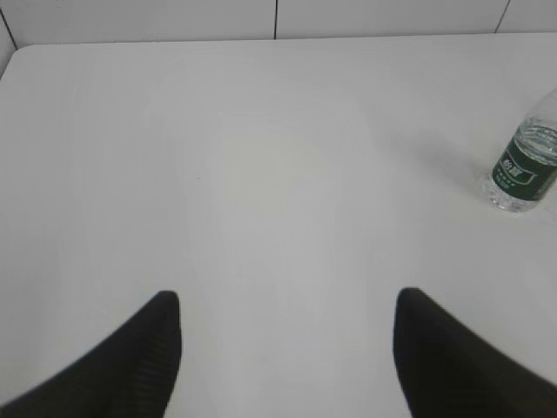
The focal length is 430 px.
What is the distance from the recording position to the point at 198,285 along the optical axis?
389 millimetres

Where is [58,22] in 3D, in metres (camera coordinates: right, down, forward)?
(-0.320, -0.251, 0.628)

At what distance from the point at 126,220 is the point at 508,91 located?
55.2 centimetres

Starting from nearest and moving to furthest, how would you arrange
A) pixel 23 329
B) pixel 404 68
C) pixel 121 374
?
pixel 121 374, pixel 23 329, pixel 404 68

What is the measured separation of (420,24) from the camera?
719mm

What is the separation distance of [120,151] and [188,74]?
0.175 m

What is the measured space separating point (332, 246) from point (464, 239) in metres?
0.137

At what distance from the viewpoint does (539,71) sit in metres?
0.666

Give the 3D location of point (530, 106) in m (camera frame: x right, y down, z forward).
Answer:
(0.351, -0.123, 0.603)

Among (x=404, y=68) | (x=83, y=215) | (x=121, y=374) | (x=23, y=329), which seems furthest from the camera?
(x=404, y=68)

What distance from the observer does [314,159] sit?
0.508m

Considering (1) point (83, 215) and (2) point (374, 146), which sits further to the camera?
(2) point (374, 146)

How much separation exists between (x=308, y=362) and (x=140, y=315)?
274mm

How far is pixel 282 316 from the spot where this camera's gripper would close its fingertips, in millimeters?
262

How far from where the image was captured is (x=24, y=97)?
1.836 feet

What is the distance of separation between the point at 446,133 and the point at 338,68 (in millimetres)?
194

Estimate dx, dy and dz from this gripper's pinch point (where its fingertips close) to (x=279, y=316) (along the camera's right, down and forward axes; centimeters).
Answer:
(-0.2, 7.0, 25.2)

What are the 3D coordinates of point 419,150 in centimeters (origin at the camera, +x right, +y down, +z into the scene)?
(17.3, -5.5, 53.0)

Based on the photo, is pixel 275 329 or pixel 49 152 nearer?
pixel 275 329

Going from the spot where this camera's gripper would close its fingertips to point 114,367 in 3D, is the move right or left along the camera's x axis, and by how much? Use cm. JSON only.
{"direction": "left", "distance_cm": 3.4}

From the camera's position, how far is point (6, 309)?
365 mm

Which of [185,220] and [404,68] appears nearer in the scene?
[185,220]

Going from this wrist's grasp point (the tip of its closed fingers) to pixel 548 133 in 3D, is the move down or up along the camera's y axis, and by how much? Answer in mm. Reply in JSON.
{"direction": "up", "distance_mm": 93}

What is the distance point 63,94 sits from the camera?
0.569 metres

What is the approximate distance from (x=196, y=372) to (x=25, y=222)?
23.4 cm

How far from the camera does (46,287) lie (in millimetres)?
381

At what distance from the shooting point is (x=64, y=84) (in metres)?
0.582
